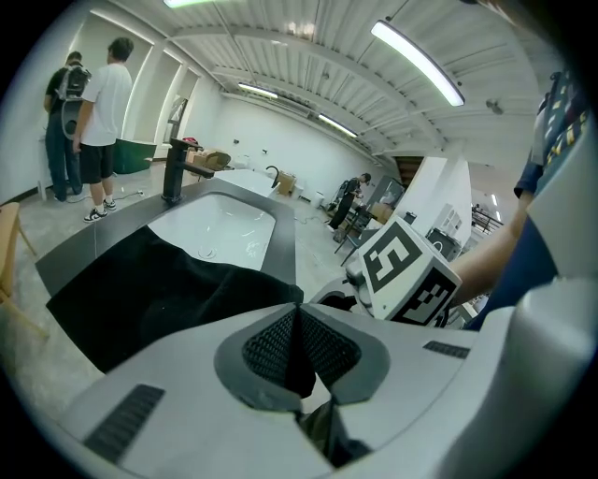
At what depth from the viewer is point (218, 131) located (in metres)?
3.887

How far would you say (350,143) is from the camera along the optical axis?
4107 mm

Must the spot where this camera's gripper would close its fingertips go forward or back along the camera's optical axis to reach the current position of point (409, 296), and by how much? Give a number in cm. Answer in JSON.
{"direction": "back", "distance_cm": 3.5}

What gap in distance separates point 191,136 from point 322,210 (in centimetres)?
495.3

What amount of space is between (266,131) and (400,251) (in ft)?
17.737

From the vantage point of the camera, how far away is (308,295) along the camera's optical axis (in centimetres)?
143.5

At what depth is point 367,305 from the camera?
11.9 cm

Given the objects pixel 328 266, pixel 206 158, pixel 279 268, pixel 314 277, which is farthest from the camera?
pixel 206 158

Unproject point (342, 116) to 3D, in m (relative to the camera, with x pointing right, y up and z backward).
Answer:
(1.181, 3.077, -2.882)

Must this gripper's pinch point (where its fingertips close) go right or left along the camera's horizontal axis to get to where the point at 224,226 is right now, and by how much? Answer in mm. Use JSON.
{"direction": "left", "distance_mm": 301}

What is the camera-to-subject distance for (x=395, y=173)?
4.495 meters

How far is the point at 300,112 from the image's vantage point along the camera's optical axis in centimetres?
345.1

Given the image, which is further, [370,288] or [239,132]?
[239,132]

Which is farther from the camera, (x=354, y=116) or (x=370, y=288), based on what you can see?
(x=354, y=116)

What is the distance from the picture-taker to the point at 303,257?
2.027 meters

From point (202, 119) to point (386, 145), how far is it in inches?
214.34

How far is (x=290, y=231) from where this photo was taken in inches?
20.51

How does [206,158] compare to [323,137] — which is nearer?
[206,158]

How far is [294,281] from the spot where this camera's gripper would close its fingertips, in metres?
0.204

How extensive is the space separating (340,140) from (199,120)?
447.8cm

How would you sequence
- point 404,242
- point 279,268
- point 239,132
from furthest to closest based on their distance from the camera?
point 239,132
point 279,268
point 404,242

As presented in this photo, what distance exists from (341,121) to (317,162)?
1616 mm

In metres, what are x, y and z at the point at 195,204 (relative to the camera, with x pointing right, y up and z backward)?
(-0.356, 0.114, -0.433)

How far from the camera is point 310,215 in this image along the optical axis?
3960 millimetres

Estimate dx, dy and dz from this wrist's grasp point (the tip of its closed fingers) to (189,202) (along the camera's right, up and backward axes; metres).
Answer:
(-0.370, 0.168, -0.294)

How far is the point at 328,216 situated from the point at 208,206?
4.355 meters

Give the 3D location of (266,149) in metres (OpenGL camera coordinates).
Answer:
(-1.008, 2.979, -4.325)
